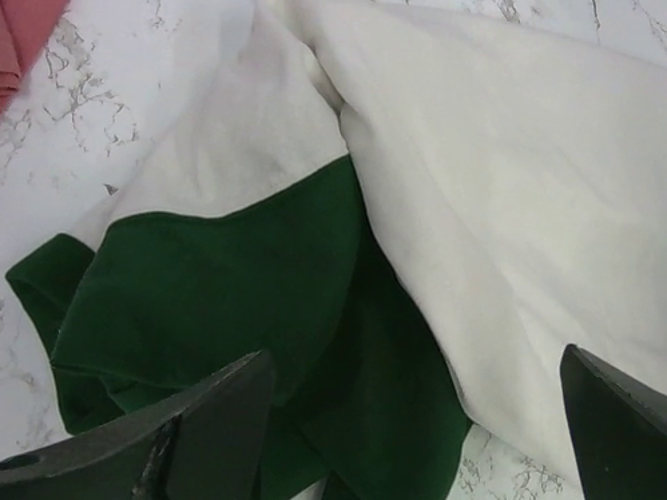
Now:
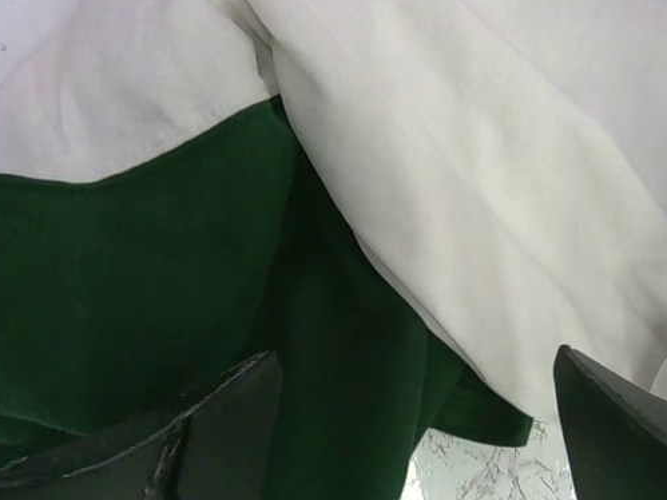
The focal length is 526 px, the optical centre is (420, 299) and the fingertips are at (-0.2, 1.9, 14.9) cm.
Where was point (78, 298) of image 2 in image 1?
[212, 308]
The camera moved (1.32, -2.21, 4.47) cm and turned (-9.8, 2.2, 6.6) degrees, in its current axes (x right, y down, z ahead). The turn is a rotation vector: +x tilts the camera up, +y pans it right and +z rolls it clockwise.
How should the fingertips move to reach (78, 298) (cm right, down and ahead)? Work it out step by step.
Same point in image 1: (212, 308)
Lens distortion: small
Corrected for the turn = (212, 308) rotated by (9.8, -2.2, -6.6) degrees = (184, 243)
Disparity in x = 184 − 78 = 106 px
Pixels from centre = 184 − 420 = -236 px
Depth = (focal length × move right − pixels from centre × move ahead) ÷ disparity = (526 × 1.32 − (-236) × 4.47) ÷ 106 = (694.32 − (-1054.92)) ÷ 106 = 1749.24 ÷ 106 = 16.5 cm
Right of the camera = (x − centre x) × depth ÷ focal length = (78 − 420) × 16.5 ÷ 526 = -10.7 cm
Down from the camera = (y − centre y) × depth ÷ focal length = (298 − 299) × 16.5 ÷ 526 = 0.0 cm
Offset = (right, down, depth) − fingertips = (-10.7, 0.0, 16.5) − (-0.2, 1.9, 14.9) = (-10.5, -1.9, 1.6) cm
Would closing now pinch that exact spot? no
